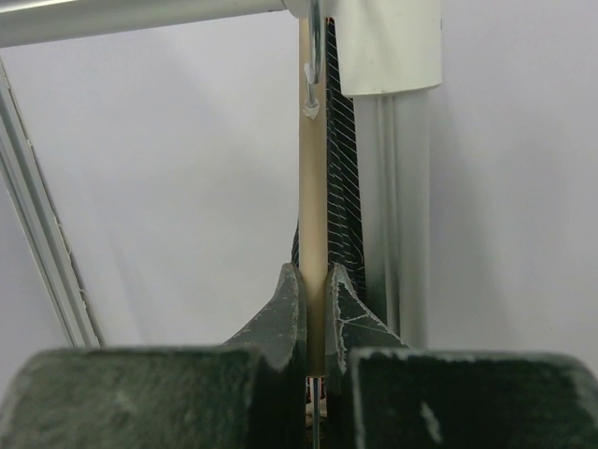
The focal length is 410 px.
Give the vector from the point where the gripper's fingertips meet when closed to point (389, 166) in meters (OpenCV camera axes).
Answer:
(0.016, -0.033, -0.045)

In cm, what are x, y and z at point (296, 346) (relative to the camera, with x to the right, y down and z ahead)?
(0.0, 2.3, 7.7)

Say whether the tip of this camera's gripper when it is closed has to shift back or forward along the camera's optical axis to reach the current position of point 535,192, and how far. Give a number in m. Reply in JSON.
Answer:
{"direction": "forward", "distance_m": 0.127}

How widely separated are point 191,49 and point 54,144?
0.27 metres

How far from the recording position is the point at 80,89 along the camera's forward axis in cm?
47.4

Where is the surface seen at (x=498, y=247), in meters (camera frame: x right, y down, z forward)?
(0.155, 0.018, 0.304)

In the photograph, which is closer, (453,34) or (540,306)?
(453,34)

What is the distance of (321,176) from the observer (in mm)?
120

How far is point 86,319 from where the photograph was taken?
0.66 meters

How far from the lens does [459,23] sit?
0.867 ft

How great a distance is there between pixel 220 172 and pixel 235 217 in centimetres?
4.9

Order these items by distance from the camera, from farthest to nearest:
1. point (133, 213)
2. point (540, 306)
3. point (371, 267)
point (133, 213) > point (540, 306) > point (371, 267)

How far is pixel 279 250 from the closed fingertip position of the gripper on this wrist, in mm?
270

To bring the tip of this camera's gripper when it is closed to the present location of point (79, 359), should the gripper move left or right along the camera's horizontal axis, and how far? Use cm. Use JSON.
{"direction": "left", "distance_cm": 2.6}

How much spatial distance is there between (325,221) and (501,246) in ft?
0.77

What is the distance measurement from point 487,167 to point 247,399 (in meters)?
0.30

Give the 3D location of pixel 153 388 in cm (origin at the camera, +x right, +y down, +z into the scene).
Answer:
(-1.2, 1.3, 3.3)

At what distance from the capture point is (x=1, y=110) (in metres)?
0.52

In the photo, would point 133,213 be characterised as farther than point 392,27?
Yes

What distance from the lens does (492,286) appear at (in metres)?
0.32

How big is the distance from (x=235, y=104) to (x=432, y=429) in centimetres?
38.0

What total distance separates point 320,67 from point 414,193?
43 millimetres

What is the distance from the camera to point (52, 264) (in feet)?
1.99

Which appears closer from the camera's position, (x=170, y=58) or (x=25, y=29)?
(x=25, y=29)

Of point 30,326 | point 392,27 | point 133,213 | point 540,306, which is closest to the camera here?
point 392,27

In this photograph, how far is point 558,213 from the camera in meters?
0.27

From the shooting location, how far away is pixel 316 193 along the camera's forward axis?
0.12m
